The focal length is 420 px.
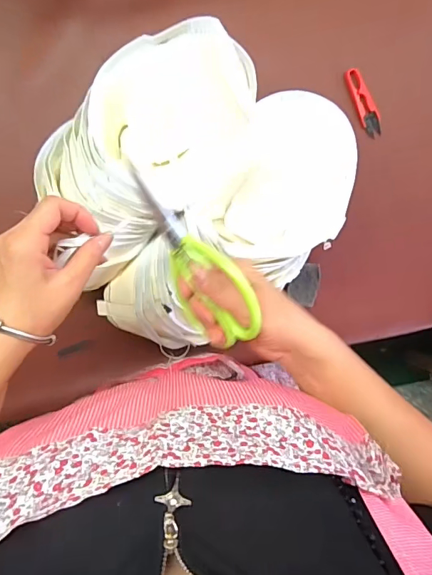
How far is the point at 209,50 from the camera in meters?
0.419

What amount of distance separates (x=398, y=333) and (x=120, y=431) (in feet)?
1.675

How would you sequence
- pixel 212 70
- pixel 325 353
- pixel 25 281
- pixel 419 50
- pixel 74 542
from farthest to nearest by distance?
1. pixel 419 50
2. pixel 212 70
3. pixel 325 353
4. pixel 25 281
5. pixel 74 542

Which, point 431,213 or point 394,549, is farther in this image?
point 431,213

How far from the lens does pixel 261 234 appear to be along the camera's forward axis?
1.721ft

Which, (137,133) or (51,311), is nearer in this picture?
(51,311)

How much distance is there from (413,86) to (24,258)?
1.893 feet

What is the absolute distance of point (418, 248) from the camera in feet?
2.079

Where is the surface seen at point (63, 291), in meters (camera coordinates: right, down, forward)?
(-0.124, 0.003, 0.333)

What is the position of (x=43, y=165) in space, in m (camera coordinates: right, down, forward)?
(-0.214, -0.152, 0.501)

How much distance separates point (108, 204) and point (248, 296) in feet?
0.701

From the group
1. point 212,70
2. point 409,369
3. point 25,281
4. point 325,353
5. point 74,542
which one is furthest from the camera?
point 409,369

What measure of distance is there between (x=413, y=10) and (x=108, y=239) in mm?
550

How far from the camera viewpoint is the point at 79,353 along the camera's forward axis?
2.180 ft

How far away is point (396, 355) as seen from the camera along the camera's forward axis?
1396 mm

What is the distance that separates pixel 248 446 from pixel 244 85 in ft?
1.186

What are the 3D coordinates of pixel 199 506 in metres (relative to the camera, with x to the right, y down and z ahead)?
(-0.009, 0.115, 0.226)

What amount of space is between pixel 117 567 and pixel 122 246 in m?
0.364

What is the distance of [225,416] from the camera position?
0.962 ft

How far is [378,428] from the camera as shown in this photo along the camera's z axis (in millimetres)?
386

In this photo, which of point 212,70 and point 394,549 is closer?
point 394,549

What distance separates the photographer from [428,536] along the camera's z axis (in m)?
0.232

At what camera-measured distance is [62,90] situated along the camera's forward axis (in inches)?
22.83
